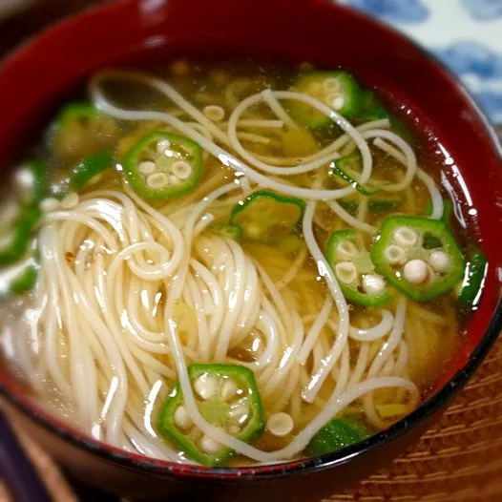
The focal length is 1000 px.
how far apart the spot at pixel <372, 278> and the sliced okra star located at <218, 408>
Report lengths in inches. About 1.8 inches
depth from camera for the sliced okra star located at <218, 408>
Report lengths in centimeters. About 20.6 centimeters
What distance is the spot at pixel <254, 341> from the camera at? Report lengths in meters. About 0.220 meters
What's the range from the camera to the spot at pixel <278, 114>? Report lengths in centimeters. About 25.2 centimeters
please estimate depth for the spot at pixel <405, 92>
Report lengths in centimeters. About 25.5 centimeters
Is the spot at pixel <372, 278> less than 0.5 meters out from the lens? Yes
